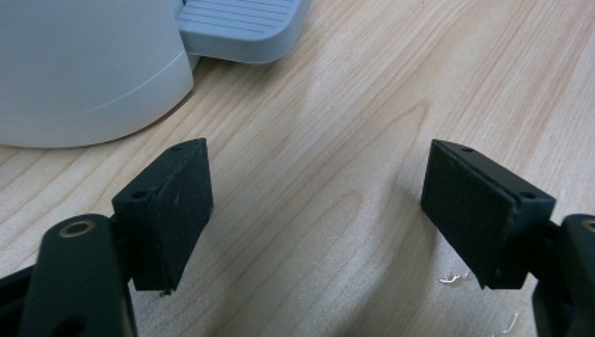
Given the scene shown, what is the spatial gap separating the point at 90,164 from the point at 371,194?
0.328 feet

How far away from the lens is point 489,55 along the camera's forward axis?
13.5cm

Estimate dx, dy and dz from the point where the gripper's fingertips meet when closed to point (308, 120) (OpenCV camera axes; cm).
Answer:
(-0.1, -1.4, 1.0)

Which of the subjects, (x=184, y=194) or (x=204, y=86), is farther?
(x=204, y=86)

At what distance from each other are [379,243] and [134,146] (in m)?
0.093

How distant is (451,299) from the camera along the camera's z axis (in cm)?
9.2

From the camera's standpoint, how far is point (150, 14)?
0.083 meters

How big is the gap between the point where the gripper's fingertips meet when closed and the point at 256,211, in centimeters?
2.7

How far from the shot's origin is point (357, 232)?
0.328 feet

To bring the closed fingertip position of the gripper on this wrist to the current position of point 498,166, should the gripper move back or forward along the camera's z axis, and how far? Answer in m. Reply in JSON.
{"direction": "back", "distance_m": 0.036}

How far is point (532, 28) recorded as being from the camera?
143 millimetres

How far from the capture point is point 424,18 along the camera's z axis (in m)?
0.144

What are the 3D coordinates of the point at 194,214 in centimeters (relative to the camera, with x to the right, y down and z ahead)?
(-2.7, 1.2, 8.0)

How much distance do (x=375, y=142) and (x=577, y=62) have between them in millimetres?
104

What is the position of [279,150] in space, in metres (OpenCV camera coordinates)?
(-0.006, -0.007, 0.112)

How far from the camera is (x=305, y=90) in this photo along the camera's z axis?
0.407 ft

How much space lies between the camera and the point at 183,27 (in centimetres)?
9.7

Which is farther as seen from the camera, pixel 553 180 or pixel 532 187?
pixel 553 180

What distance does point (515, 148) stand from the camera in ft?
0.376

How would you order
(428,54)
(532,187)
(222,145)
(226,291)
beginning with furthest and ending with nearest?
(428,54) > (222,145) > (226,291) > (532,187)

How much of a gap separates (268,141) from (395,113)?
0.051m

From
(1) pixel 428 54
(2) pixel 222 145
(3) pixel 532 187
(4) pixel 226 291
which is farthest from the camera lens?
(1) pixel 428 54

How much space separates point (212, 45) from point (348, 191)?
0.066 meters

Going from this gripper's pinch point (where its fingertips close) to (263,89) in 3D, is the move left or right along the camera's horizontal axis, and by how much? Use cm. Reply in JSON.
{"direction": "left", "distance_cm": 1.9}

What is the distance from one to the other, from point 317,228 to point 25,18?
92mm

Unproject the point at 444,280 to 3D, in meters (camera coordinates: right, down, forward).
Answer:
(0.045, 0.035, 0.094)

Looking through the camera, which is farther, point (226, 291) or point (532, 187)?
point (226, 291)
